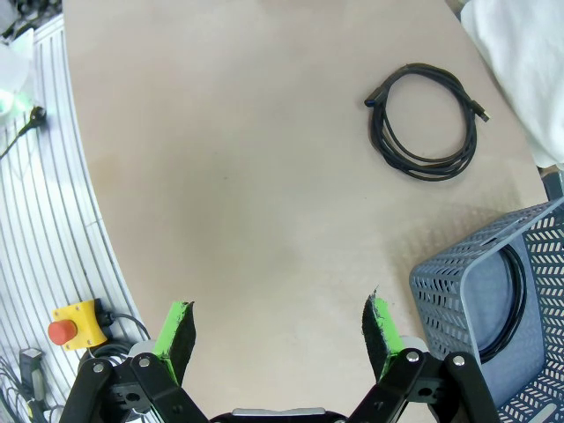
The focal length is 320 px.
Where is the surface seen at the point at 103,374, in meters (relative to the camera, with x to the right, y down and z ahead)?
(-0.054, 0.047, 0.078)

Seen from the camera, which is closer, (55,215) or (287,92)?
(287,92)

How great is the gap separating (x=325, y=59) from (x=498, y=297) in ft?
1.302

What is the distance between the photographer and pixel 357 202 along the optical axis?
0.361m

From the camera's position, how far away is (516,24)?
31.2 centimetres

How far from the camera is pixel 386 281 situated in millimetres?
356

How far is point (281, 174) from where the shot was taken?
0.358 m

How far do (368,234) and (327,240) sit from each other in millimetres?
50

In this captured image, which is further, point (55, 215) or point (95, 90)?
point (55, 215)

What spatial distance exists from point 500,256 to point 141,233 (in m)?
0.463

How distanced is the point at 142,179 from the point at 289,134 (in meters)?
0.181

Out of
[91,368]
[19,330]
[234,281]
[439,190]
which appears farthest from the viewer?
[19,330]

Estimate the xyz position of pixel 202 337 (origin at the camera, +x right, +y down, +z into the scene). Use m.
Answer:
(-0.092, 0.136, 0.338)

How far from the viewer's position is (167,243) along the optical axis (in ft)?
1.129

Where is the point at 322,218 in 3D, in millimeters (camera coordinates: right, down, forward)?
(44, -1, 357)

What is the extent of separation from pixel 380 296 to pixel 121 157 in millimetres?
352

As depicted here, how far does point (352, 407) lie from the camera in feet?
1.119

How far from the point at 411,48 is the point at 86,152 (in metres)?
0.462

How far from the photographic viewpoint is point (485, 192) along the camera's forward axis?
0.373m

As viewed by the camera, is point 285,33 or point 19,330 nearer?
point 285,33

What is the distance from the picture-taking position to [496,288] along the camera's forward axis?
1.184ft

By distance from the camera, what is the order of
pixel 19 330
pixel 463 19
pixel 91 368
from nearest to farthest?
pixel 91 368 → pixel 463 19 → pixel 19 330

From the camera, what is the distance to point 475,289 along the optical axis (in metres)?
0.359
